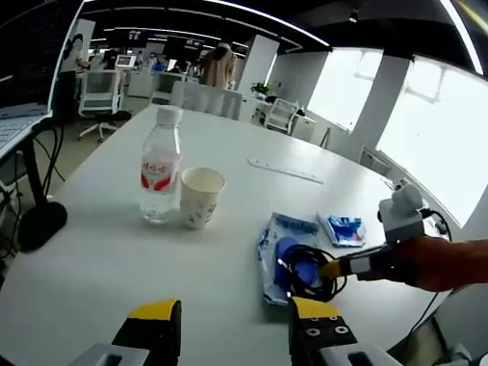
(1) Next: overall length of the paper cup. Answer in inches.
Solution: 3.7 inches
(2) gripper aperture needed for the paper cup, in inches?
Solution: 2.0 inches
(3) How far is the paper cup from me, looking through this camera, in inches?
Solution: 12.3 inches
